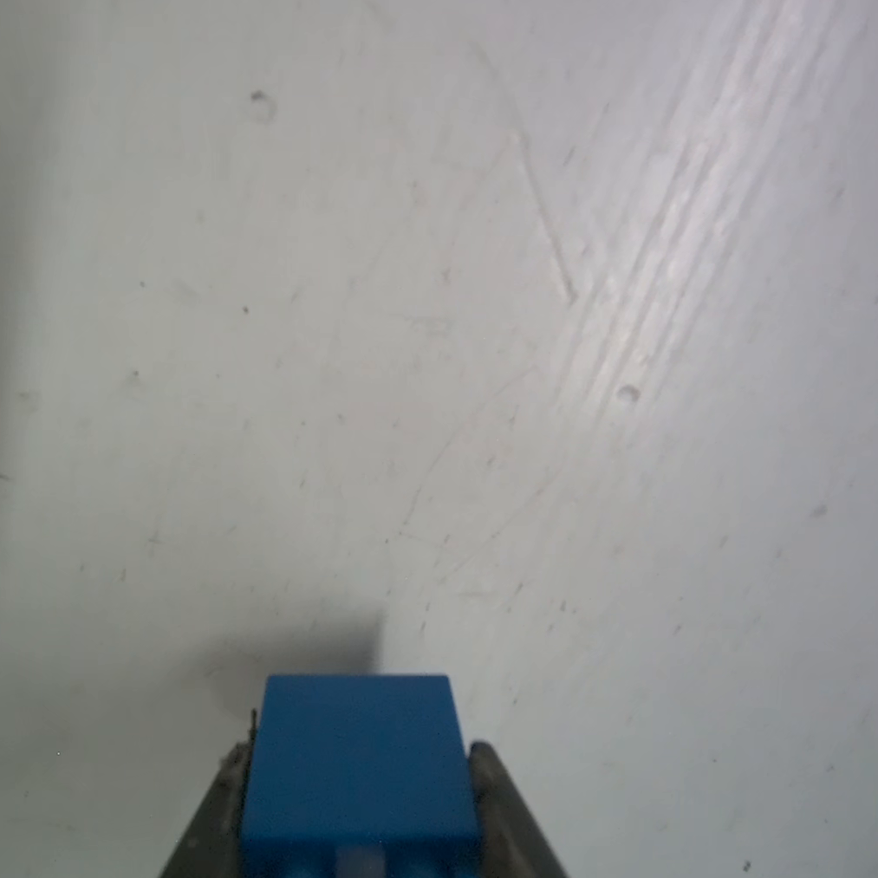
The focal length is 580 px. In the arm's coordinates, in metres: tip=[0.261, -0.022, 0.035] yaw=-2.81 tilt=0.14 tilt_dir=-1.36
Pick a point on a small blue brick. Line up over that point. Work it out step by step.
Small blue brick: pixel (357, 795)
Going straight down, the gripper lands at: (365, 773)
Gap right in the image ~ -0.001 m
Gap up in the image ~ 0.012 m (measured parallel to the ground, though from here the point appears below the landing spot)
Image right, in the arm's axes = (cos(yaw), sin(yaw)) = (cos(-2.81), sin(-2.81)) = (-0.946, -0.326)
Image up, in the arm's axes = (-sin(yaw), cos(yaw)) = (0.326, -0.946)
Move = gap right * image right + gap up * image up = -0.001 * (-0.946, -0.326) + 0.012 * (0.326, -0.946) = (0.005, -0.011) m
Goal = tip + move = (0.261, -0.022) + (0.005, -0.011) = (0.266, -0.033) m
Distance to move = sqrt(0.005**2 + (-0.011)**2) = 0.012 m
Already lined up (within 0.02 m)? 0.012 < 0.02, so yes
